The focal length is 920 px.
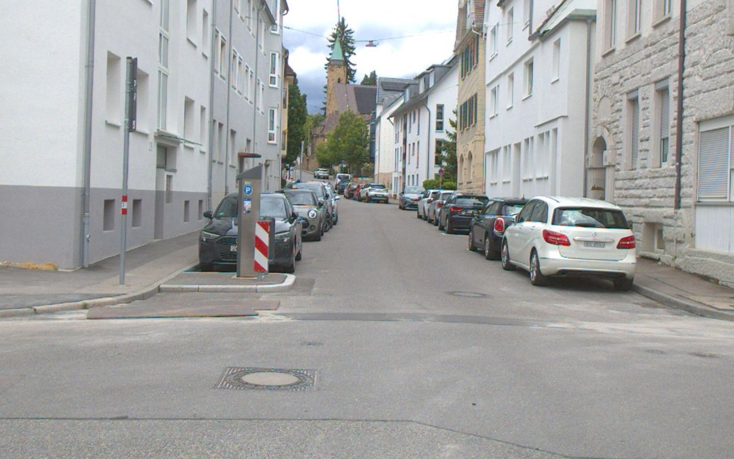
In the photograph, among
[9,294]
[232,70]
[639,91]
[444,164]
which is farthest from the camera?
[444,164]

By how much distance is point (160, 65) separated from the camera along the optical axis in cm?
2111

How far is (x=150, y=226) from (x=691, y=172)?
463 inches

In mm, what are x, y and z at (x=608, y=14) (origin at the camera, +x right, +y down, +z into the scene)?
(6670, -5650, 25242)

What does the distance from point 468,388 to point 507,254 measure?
40.9 ft

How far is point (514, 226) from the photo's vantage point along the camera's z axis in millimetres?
18872

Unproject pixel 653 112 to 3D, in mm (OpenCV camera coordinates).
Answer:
(6612, -2571, 21201)

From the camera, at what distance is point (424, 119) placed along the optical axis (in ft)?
256

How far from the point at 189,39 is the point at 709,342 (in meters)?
17.4

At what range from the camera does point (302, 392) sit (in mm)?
6872

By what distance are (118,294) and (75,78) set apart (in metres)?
4.51

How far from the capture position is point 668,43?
20.2 metres

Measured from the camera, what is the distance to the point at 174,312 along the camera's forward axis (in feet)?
36.2

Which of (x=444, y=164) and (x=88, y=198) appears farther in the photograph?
(x=444, y=164)

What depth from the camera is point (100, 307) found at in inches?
449

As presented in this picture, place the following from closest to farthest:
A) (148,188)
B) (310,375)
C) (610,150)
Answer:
(310,375) < (148,188) < (610,150)

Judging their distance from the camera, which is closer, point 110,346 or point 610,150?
point 110,346

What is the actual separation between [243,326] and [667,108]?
13992 millimetres

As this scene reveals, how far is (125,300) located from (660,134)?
13569mm

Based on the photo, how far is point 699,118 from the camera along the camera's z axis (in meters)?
18.4

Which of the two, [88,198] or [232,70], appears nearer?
[88,198]

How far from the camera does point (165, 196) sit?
73.4ft

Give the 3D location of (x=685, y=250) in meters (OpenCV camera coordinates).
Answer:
(6.49, 0.41, 18.85)
